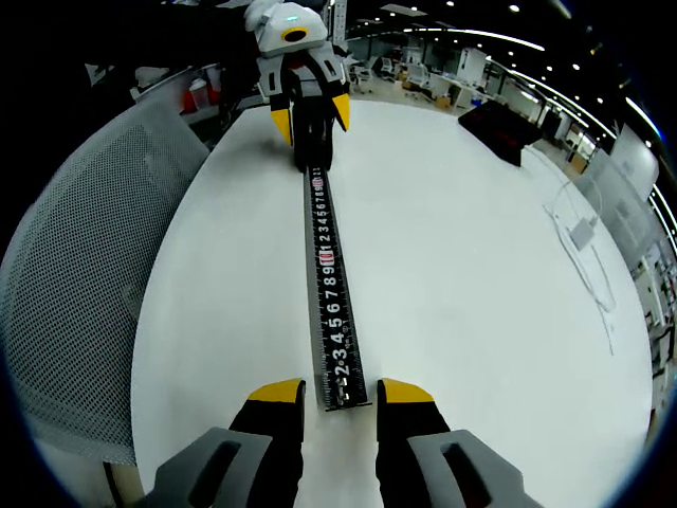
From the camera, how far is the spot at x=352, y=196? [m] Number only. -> 0.226
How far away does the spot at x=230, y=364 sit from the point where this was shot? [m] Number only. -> 0.130
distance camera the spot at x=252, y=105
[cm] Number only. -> 76.5
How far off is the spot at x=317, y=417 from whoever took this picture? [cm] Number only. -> 11.7
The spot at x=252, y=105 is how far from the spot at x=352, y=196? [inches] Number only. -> 37.8
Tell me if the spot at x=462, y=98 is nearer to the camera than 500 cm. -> Yes
